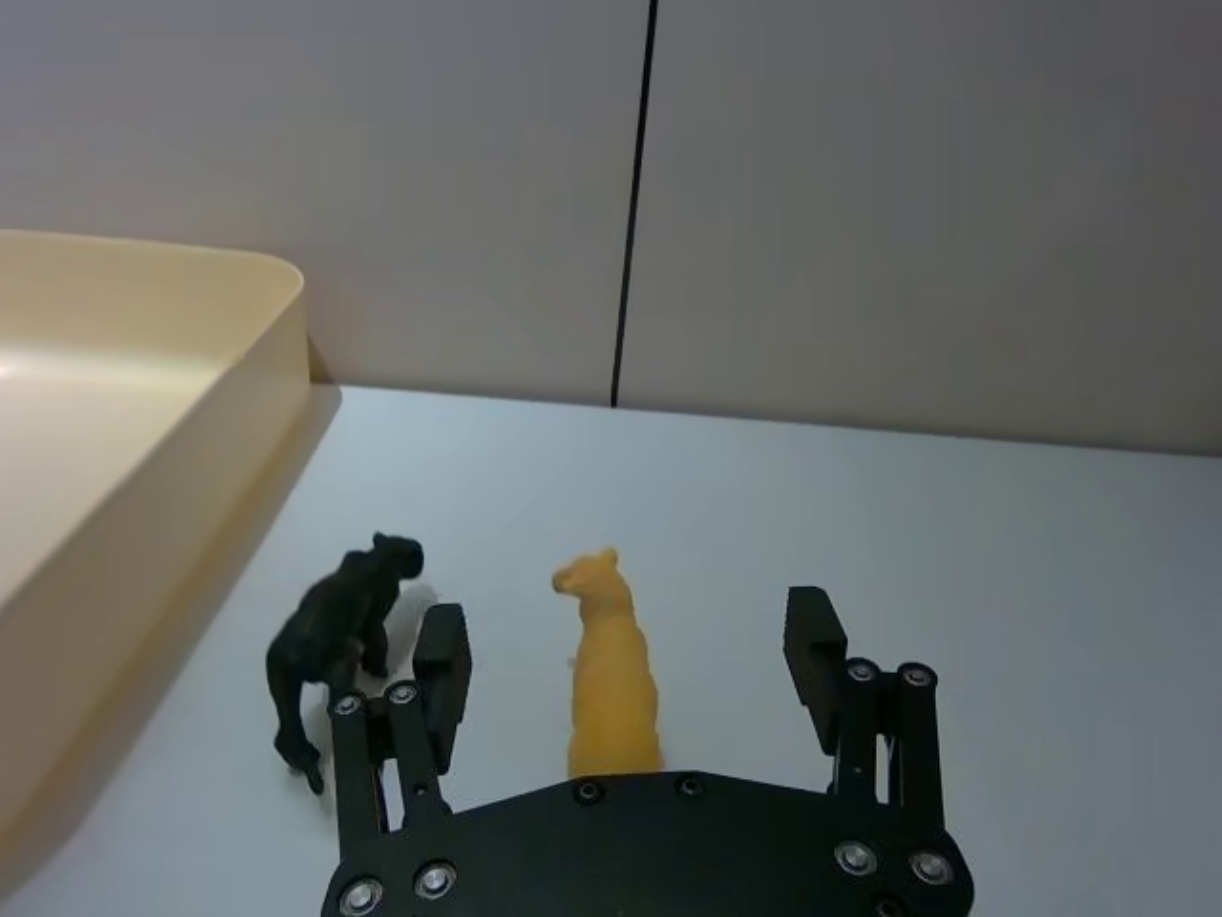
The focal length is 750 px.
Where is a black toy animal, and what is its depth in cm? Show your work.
Position in the image: (333, 635)
Opposite edges: (277, 752), (398, 537)
Span in the image = sqrt((398 - 277)^2 + (752 - 537)^2) = 247 px
Physical span: about 9.0 cm
Depth = focal length * physical span / span in the image = 750 * 9.0 / 247 = 27.3 cm
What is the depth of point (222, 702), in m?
0.283
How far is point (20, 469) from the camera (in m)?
0.386
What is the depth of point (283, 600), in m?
0.330
